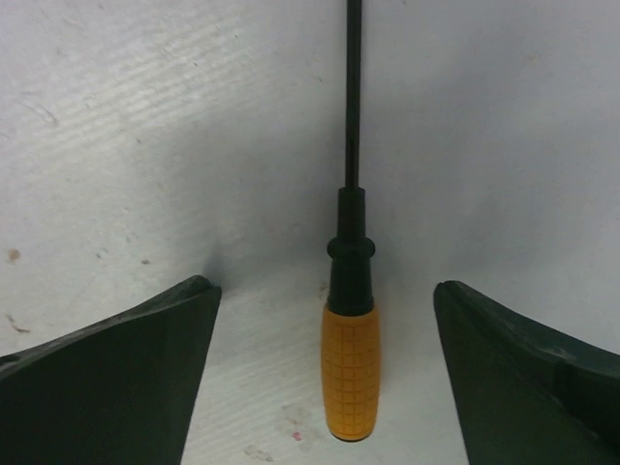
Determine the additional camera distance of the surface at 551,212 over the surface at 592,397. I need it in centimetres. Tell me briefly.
Looks like 9 centimetres.
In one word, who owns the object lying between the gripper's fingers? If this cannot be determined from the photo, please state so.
Unknown
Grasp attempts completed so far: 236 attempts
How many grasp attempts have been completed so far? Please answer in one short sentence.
So far, 236 grasp attempts have been completed.
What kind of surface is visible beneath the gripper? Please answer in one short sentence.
It is a pale, greyish-white surface with scattered small marks and stains.
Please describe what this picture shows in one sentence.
A screwdriver with an orange and black handle and a dark shaft lies on a marked, pale surface between two dark gripper fingers.
